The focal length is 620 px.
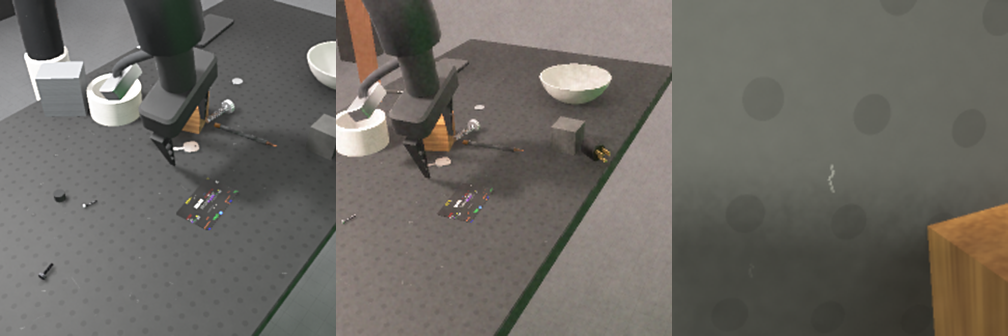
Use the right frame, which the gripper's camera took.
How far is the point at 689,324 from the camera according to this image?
0.108 m

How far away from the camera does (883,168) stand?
0.114 m

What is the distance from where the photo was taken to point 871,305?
0.396 feet

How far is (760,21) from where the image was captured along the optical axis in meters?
0.100

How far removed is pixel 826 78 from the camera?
0.347ft

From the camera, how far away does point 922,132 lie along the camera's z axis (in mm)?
115

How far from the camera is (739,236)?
4.22 inches

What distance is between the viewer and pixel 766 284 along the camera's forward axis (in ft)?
0.365

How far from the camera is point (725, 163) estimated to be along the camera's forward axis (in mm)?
103
